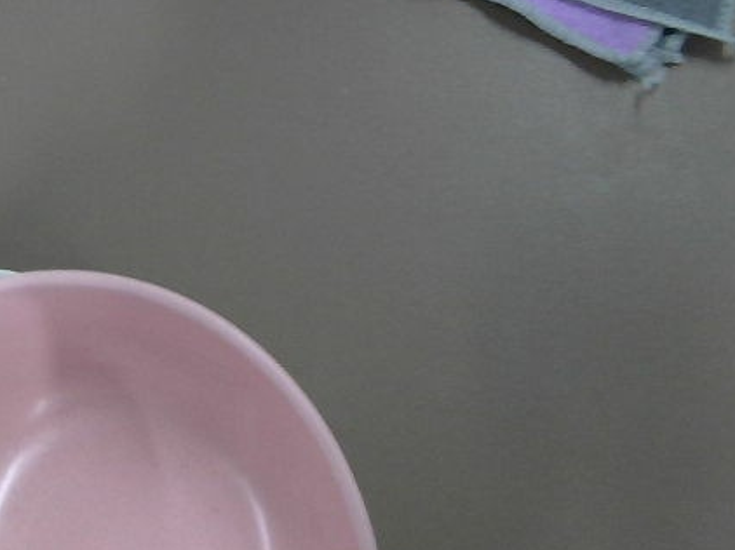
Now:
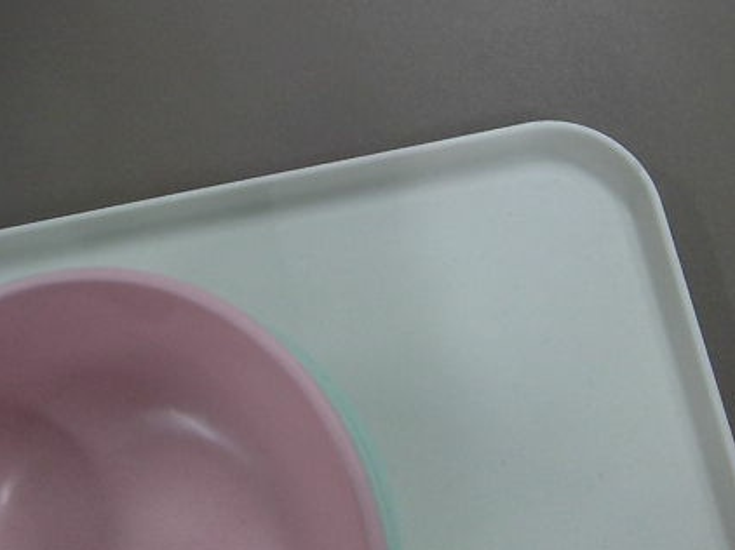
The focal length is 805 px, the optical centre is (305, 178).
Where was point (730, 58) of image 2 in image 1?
[198, 259]
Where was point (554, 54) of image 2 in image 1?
[71, 215]
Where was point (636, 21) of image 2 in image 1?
[142, 206]
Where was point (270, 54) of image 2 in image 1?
out of view
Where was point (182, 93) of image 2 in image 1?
out of view
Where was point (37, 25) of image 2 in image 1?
out of view
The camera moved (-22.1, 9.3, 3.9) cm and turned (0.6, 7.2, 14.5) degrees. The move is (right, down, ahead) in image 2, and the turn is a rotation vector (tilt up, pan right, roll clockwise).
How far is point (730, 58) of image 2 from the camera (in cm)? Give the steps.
In image 1: (198, 259)
Lens distortion: small
With the camera's turn undone = (198, 259) rotated by (-0.6, -7.2, -14.5) degrees = (119, 307)
Disparity in x = 119 - 730 = -611 px
Pixels from centre = 119 - 305 = -186 px
Depth = (focal length * move right - pixels from centre * move ahead) / disparity = (805 * (-22.1) - (-186) * 3.9) / (-611) = (-17790.5 - (-725.4)) / (-611) = -17065.1 / (-611) = 27.9 cm
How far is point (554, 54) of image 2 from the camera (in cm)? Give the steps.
In image 1: (71, 215)
Lens distortion: small
With the camera's turn undone = (71, 215) rotated by (-0.6, -7.2, -14.5) degrees = (-24, 298)
Disparity in x = -24 - 554 = -578 px
Pixels from centre = -24 - 305 = -329 px
Depth = (focal length * move right - pixels from centre * move ahead) / disparity = (805 * (-22.1) - (-329) * 3.9) / (-578) = (-17790.5 - (-1283.1)) / (-578) = -16507.4 / (-578) = 28.6 cm
